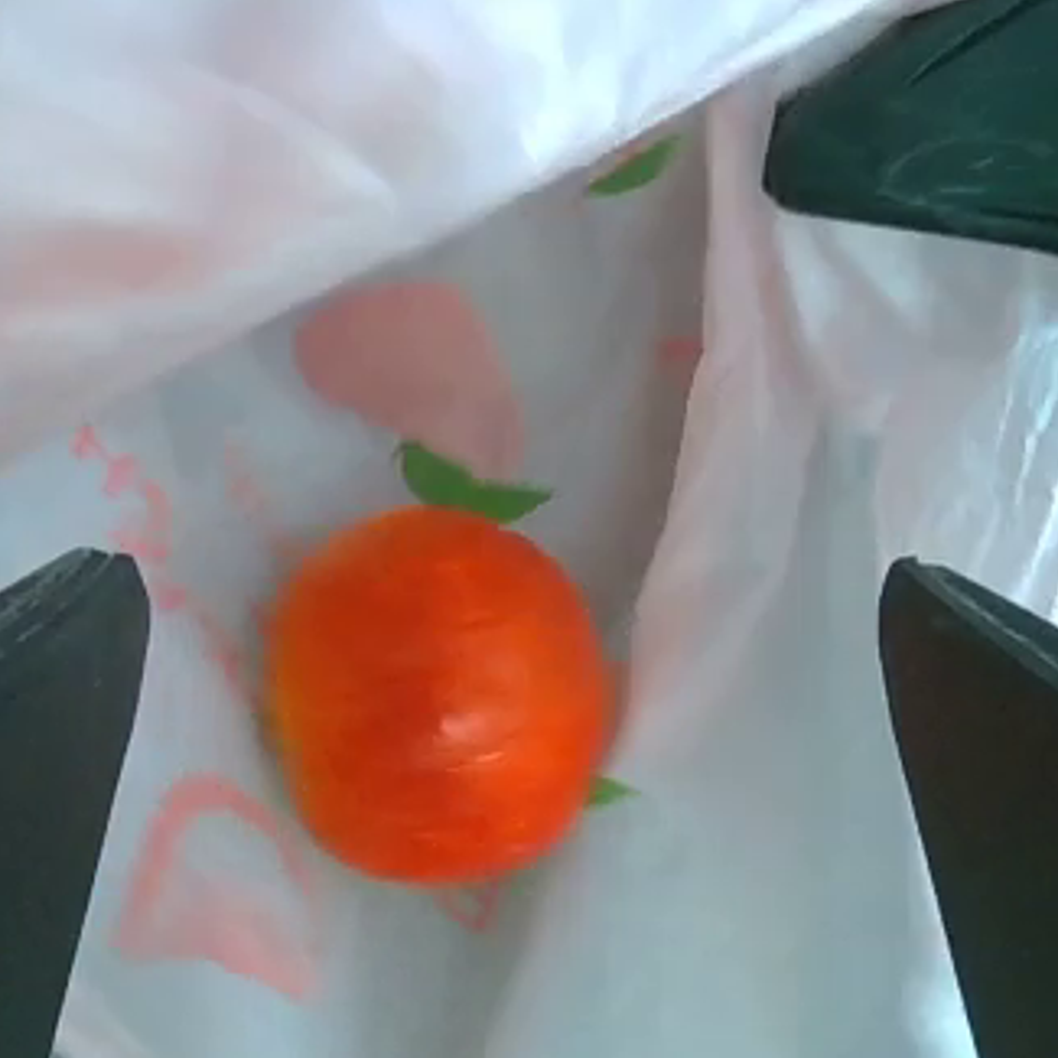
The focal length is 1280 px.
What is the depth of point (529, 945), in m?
0.293
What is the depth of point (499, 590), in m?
0.255
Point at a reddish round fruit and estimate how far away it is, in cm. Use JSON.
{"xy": [441, 688], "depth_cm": 24.4}
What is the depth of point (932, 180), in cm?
15.2
